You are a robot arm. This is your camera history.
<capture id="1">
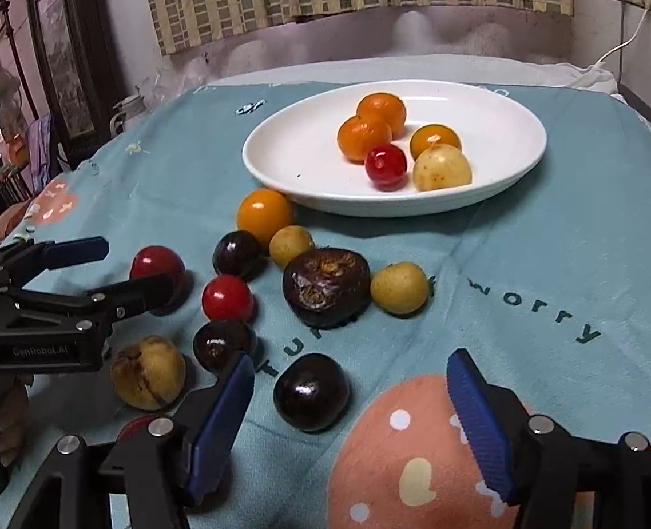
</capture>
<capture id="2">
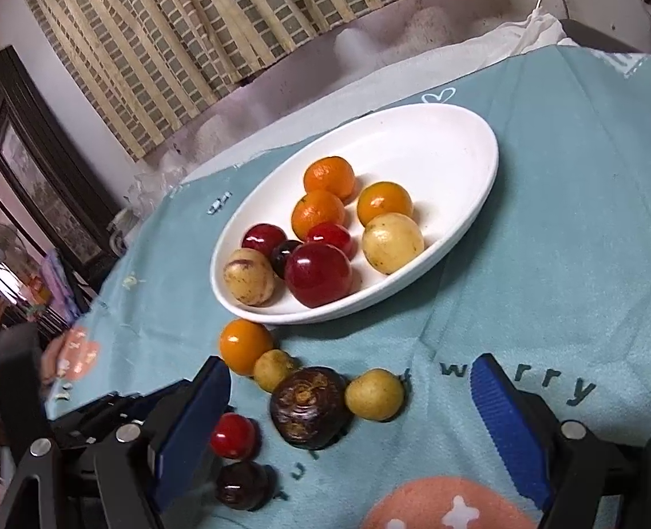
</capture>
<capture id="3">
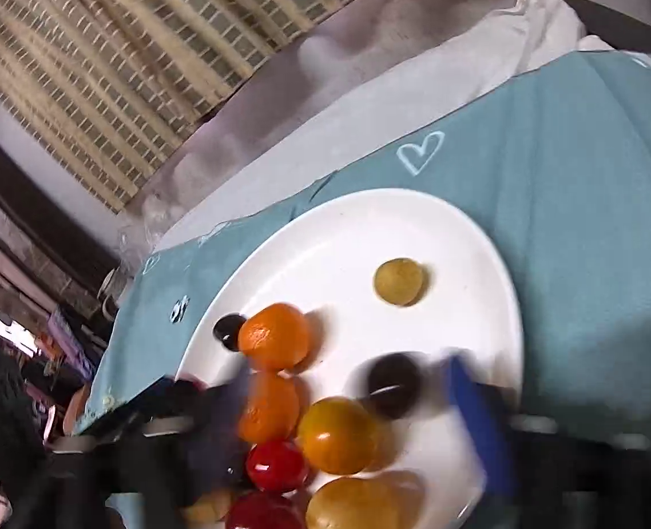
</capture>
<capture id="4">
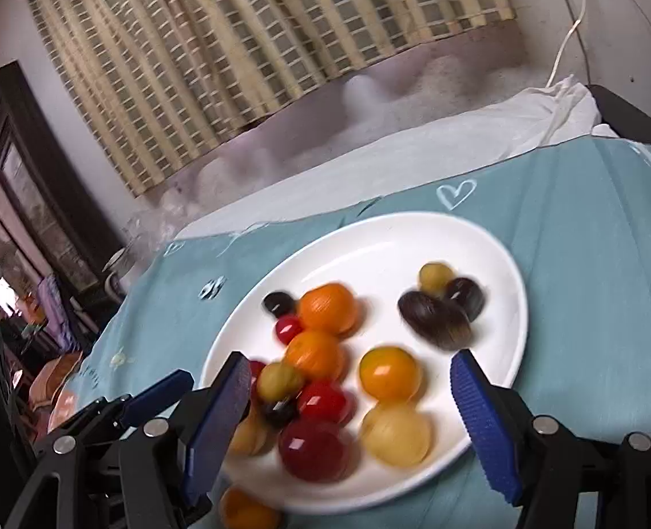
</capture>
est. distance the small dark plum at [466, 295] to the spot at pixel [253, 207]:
19.8 inches
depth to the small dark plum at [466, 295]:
8.4 inches
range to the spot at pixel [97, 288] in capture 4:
59.8 inches
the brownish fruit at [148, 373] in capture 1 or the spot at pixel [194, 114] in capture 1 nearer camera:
the brownish fruit at [148, 373] in capture 1
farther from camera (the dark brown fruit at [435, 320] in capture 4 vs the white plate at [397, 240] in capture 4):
the white plate
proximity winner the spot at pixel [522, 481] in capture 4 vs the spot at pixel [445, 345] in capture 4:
the spot at pixel [522, 481] in capture 4
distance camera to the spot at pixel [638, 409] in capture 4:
4.2 inches
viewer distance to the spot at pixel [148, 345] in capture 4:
17.4 inches
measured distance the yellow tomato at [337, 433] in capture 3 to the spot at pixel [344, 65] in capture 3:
36.7 inches
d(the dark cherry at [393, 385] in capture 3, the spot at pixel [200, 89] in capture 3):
34.7 inches
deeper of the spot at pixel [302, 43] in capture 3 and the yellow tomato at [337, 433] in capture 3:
the spot at pixel [302, 43] in capture 3
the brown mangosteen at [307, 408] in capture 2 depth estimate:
6.5 inches
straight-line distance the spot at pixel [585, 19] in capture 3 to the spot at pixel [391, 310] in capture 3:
13.9 inches
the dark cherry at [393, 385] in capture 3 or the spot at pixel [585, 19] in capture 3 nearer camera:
the dark cherry at [393, 385] in capture 3
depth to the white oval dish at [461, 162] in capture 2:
9.7 inches
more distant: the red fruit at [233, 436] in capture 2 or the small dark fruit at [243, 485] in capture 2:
the red fruit
